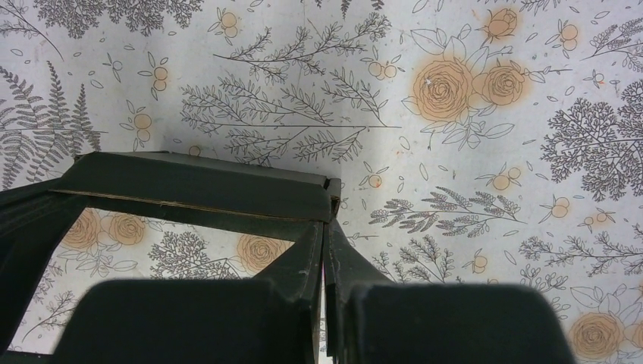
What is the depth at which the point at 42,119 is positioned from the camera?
237 mm

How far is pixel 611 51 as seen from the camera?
0.215m

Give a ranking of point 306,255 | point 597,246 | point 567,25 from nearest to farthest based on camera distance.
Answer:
point 306,255 → point 567,25 → point 597,246

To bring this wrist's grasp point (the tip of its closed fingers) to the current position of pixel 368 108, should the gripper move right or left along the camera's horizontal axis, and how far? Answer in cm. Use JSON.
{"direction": "right", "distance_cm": 3.1}

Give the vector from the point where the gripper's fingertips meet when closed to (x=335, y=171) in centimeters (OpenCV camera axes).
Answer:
(0.9, -2.8, 8.6)

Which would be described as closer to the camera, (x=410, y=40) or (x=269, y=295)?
(x=269, y=295)

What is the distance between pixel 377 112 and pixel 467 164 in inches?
2.88

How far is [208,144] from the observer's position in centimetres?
23.6

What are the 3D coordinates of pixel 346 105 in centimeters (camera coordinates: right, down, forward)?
(1.5, -5.6, 22.7)

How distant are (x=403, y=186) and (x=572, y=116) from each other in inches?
4.91

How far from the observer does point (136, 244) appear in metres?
0.250

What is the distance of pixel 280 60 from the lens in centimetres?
22.4

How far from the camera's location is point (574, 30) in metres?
0.214

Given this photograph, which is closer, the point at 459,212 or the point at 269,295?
the point at 269,295

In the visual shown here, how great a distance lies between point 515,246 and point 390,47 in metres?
0.168

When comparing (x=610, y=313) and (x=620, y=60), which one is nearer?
(x=620, y=60)

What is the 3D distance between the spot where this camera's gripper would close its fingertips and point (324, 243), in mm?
37

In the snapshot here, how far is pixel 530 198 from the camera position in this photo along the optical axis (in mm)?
232

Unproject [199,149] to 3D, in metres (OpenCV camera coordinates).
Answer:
(-0.090, -0.026, 0.237)

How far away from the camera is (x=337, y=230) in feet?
0.409

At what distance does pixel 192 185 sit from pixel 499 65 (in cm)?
20.8

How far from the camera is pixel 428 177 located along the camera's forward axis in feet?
0.765

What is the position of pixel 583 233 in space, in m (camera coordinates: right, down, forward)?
(0.187, 0.035, 0.235)

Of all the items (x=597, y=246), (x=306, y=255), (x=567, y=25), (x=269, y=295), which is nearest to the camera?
(x=269, y=295)

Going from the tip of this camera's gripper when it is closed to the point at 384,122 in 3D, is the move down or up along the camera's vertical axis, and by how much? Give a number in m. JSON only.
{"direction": "up", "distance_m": 0.062}

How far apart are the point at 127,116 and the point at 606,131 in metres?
0.337

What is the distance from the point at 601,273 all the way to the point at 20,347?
18.14 inches
